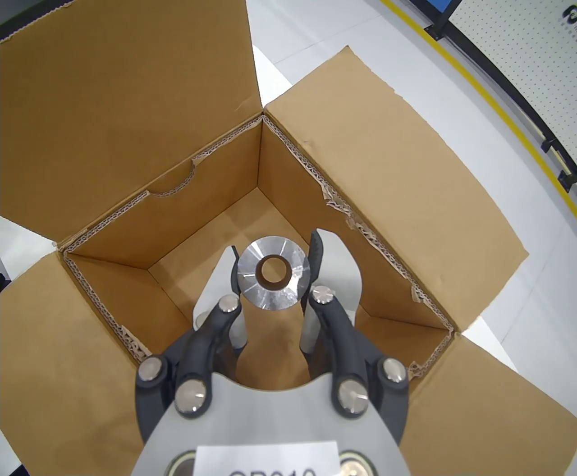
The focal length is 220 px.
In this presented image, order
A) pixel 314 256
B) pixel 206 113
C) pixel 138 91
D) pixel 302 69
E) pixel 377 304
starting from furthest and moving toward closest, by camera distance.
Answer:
pixel 302 69 → pixel 377 304 → pixel 206 113 → pixel 138 91 → pixel 314 256

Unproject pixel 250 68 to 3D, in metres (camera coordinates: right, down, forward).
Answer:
(-0.026, -0.150, 0.186)

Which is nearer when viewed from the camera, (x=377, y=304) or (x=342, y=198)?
(x=342, y=198)

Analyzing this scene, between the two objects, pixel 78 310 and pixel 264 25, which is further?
pixel 264 25

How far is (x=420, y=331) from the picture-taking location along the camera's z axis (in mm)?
238

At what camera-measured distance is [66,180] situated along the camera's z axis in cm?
15.1

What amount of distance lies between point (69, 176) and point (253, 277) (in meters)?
0.160

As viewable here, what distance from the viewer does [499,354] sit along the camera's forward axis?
1.207 feet

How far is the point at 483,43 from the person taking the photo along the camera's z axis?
4.273 feet

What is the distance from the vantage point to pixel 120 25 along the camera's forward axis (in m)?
0.111

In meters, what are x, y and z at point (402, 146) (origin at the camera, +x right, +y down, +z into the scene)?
(0.128, -0.094, 0.219)

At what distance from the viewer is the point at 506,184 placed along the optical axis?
4.267 feet

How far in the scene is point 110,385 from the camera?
0.520 feet

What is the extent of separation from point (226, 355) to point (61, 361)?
171 millimetres

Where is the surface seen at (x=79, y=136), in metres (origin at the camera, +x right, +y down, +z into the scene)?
(-0.136, -0.068, 0.139)

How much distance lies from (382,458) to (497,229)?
271mm

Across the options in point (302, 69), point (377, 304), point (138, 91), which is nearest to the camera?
point (138, 91)

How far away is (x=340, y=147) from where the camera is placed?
0.714 feet

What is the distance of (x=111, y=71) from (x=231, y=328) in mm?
168

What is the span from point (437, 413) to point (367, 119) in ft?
0.924

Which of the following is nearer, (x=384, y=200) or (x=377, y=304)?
(x=384, y=200)

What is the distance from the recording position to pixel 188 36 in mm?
139

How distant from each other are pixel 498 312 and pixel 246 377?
4.950 feet
